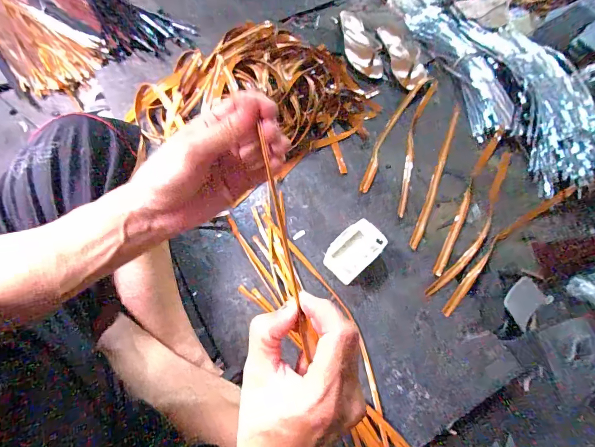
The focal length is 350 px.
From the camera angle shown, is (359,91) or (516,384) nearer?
(516,384)

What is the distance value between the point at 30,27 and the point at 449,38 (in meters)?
1.088

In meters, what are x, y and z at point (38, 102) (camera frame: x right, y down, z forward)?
(-0.550, -0.257, 0.742)

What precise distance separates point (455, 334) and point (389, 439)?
0.200 meters

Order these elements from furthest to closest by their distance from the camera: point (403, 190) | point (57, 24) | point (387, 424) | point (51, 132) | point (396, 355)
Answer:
point (57, 24)
point (403, 190)
point (396, 355)
point (387, 424)
point (51, 132)

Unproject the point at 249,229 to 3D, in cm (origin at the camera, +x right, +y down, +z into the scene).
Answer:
(-8.9, 1.1, 65.2)

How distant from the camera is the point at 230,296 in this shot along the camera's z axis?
1.975ft

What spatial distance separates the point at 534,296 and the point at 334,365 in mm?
657

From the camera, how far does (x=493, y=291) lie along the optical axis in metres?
0.675

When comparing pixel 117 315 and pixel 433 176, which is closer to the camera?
pixel 117 315

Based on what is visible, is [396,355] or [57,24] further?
[57,24]

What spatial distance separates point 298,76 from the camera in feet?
2.406

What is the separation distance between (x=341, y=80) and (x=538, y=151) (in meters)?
0.482

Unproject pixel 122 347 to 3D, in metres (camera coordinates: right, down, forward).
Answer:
(-0.236, 0.167, 0.473)

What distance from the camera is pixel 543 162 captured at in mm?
797

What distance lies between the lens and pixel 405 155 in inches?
31.30

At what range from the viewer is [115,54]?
82.2 cm

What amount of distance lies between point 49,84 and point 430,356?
93.5 centimetres

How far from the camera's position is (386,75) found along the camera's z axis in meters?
0.913

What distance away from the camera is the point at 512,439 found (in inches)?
20.49

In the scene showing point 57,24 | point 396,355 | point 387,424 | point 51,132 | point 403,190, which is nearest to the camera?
point 51,132

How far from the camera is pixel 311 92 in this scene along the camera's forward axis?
2.457 ft

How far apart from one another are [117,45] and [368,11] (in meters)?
0.699
